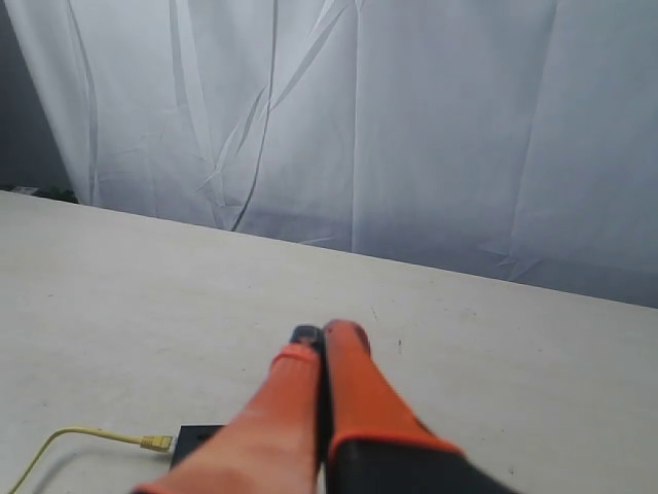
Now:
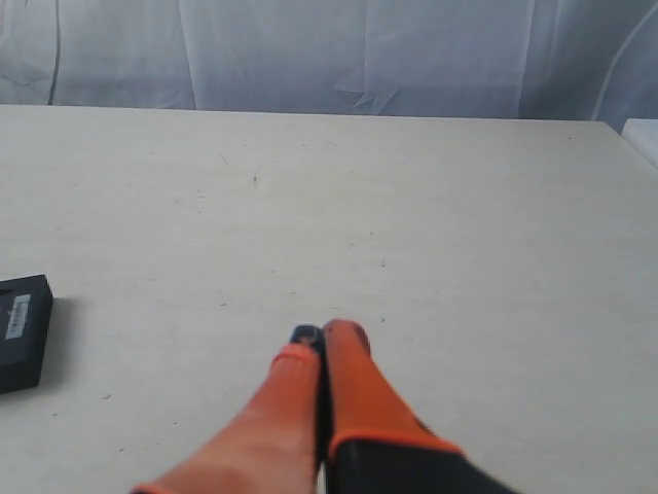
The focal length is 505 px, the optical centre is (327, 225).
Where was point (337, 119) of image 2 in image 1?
[478, 284]
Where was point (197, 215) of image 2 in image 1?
hidden
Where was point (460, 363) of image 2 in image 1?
out of view
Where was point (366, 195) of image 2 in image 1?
[499, 382]
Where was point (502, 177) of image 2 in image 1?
[639, 386]
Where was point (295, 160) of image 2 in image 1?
[436, 327]
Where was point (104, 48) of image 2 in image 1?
[288, 190]
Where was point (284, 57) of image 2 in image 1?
[436, 217]
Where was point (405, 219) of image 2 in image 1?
[535, 420]
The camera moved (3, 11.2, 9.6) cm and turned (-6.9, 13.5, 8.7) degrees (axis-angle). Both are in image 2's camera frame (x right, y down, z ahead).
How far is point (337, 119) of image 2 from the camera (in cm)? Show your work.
Match in image 1: (478, 284)
Lens distortion: small
Corrected for the turn = (478, 284) rotated by (6.9, -13.5, -8.7) degrees = (357, 208)
Disparity in y = 208 − 119 = 89 px
Pixels from centre = 208 − 225 = -17 px
Depth = (focal length × move down − pixels from centre × move ahead) ÷ disparity = (505 × 11.2 − (-17) × 9.6) ÷ 89 = (5656 − (-163.2)) ÷ 89 = 5819.2 ÷ 89 = 65.4 cm
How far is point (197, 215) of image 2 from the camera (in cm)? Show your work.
Match in image 1: hidden, so can't triangulate
Depth by eye ≈ 47.2 cm
